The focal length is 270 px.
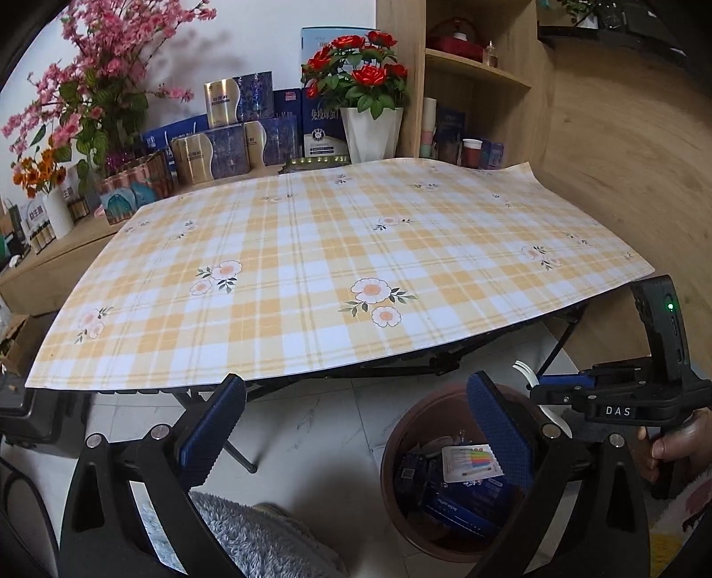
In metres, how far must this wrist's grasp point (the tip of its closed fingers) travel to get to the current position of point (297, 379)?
0.091

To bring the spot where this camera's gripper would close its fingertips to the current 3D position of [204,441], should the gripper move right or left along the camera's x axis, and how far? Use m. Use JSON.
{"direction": "left", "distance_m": 0.047}

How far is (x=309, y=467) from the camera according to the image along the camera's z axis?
54.9 centimetres

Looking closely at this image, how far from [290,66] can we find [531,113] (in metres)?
0.842

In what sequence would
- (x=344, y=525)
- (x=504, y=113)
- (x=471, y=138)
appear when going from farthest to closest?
(x=471, y=138) → (x=504, y=113) → (x=344, y=525)

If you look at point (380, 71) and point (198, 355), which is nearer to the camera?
point (198, 355)

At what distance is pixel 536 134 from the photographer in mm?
662

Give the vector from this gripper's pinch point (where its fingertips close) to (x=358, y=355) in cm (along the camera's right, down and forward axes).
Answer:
(0.4, 1.3, 8.3)

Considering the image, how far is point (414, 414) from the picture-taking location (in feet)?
1.083

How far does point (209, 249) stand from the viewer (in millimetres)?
339

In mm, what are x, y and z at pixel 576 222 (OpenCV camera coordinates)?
(539, -179, 484)

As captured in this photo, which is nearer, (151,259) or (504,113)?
(151,259)

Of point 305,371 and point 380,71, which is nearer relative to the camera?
point 305,371

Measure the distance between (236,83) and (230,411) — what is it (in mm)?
882

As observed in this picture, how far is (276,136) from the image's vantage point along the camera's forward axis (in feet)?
2.419

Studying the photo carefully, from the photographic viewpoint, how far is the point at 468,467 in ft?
1.130

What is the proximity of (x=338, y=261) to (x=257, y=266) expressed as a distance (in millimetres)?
94

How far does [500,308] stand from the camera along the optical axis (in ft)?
0.838

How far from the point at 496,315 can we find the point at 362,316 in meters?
0.135

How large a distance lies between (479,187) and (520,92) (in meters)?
0.502

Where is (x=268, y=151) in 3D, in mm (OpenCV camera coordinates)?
(-276, -464, 766)

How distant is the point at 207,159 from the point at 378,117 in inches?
20.64

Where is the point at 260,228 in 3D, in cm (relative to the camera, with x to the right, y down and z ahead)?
(-13.9, -10.0, 38.1)

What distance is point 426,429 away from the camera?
401 mm

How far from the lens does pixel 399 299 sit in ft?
0.873

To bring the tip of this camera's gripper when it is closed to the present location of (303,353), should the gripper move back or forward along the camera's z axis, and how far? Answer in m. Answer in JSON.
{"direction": "forward", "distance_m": 0.084}

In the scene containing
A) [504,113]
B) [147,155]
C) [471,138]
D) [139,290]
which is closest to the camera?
[139,290]
